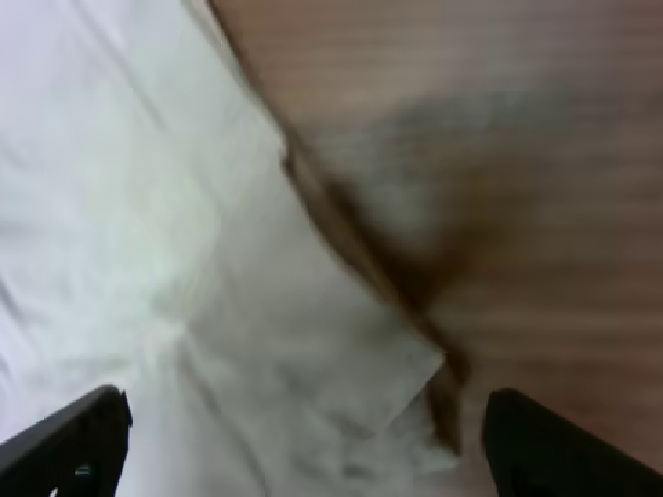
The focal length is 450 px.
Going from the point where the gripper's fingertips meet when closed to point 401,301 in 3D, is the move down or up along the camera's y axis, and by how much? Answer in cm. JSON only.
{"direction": "up", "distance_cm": 1.9}

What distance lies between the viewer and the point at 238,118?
0.14 m

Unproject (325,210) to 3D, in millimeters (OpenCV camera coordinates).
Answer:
(-2, -12, 136)

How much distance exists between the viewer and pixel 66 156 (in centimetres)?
15.3

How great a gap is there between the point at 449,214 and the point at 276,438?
9.4 cm

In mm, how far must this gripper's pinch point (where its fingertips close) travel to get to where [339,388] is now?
51

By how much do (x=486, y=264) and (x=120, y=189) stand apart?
4.77 inches

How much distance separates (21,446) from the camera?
0.205ft

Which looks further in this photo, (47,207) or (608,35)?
(47,207)

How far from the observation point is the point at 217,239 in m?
0.15

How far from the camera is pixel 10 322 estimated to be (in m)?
0.17

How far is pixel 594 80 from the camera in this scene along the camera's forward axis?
11.6cm

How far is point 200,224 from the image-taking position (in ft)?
0.48

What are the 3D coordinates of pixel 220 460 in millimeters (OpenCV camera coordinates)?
(-40, 76, 159)

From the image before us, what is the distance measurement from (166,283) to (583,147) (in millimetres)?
133

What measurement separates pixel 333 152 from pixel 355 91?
0.02 metres

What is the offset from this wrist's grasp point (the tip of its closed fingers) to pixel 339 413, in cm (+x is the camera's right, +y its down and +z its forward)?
(0.8, 1.9, 5.1)

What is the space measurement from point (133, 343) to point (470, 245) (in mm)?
121

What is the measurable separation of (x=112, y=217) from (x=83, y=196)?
1.4 cm

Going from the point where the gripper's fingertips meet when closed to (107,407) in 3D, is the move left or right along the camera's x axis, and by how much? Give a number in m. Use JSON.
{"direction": "left", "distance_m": 0.037}

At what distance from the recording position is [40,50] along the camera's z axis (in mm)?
149

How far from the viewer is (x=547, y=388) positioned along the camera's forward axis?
0.13 meters

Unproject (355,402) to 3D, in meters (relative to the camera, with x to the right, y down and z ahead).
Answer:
(0.008, 0.049, 0.144)

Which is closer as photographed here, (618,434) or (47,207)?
(618,434)
